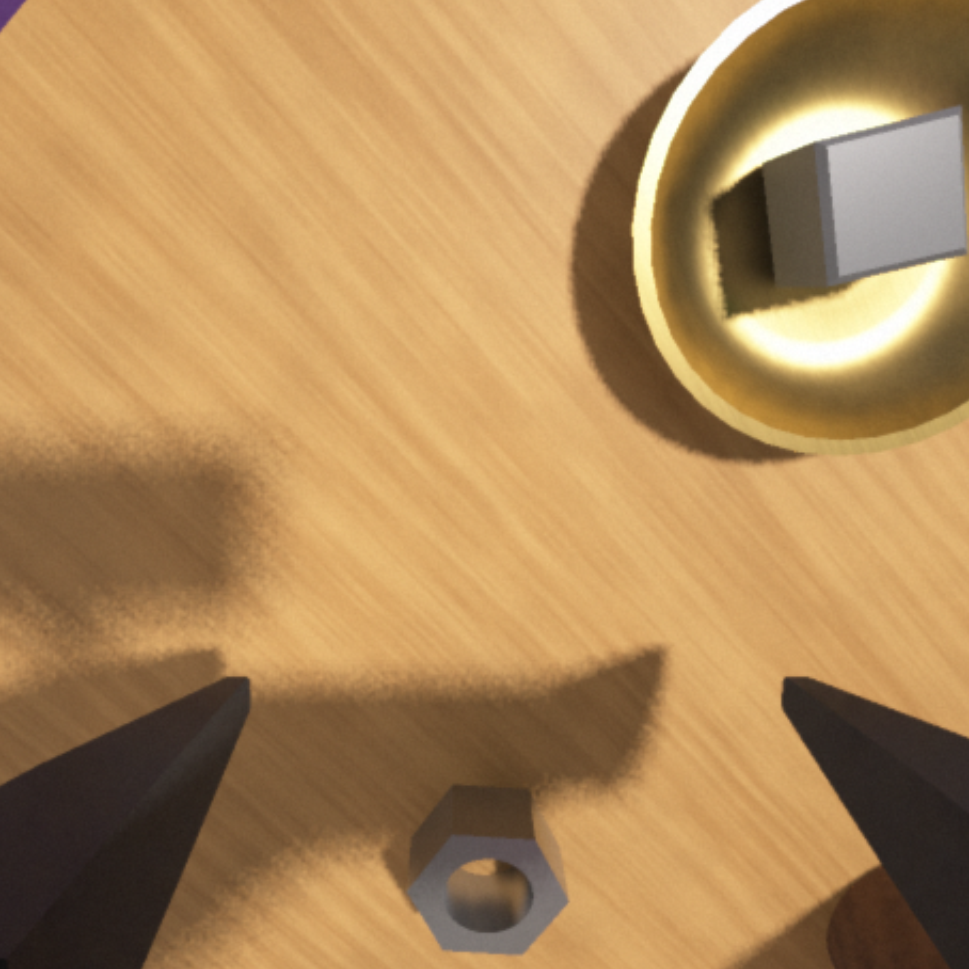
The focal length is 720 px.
(1) How much more must the gripper move forward for its fingers to be level with the bowl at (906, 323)? Answer in meters.
Solution: 0.025 metres
(2) The block within 0.2 metres of the fingers' ends?
A) No
B) Yes
Solution: B) Yes
(3) 0.04 metres forward along the gripper axis — would that still leave it short of the nut?
A) No
B) Yes
Solution: A) No
(4) Say whether the spot at (432, 244) is less than 0.18 metres from the pincer tips.
A) No
B) Yes
Solution: B) Yes
(5) From the wrist camera, does the bowl show up left or right of the gripper?
A) left
B) right
Solution: B) right
(6) Depth estimate for the spot at (545, 536), please.
A) 0.160 metres
B) 0.075 metres
C) 0.017 metres
D) 0.036 metres
Solution: A) 0.160 metres
(7) how far left-right is the nut relative to the hand
Answer in meters.
Solution: left: 0.001 metres
